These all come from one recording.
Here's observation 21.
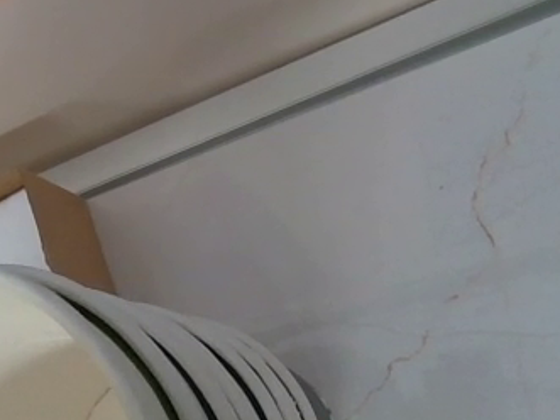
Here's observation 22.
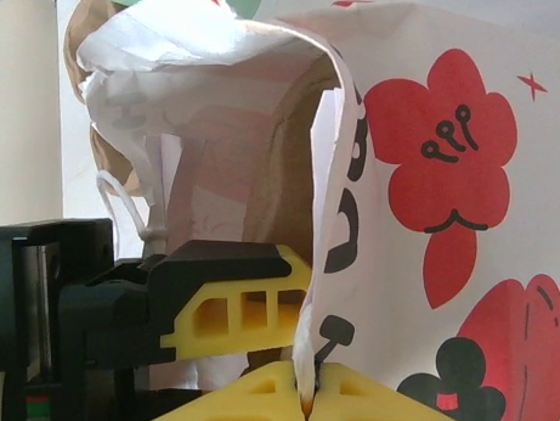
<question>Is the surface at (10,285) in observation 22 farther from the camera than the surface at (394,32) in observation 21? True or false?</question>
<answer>False.</answer>
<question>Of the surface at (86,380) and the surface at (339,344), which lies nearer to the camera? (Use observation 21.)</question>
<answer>surface at (86,380)</answer>
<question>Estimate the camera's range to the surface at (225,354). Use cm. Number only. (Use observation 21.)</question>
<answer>15.3</answer>
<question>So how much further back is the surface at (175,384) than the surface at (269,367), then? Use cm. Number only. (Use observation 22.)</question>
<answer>9.2</answer>
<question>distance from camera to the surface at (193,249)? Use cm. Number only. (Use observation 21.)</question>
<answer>30.9</answer>
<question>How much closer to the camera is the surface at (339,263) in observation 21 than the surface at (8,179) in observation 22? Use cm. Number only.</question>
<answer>51.6</answer>
